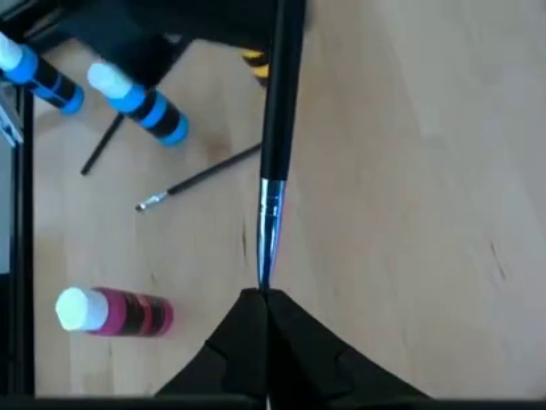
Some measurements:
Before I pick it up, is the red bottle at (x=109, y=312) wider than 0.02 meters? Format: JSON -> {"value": true}
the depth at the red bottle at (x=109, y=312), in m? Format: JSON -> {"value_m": 0.287}
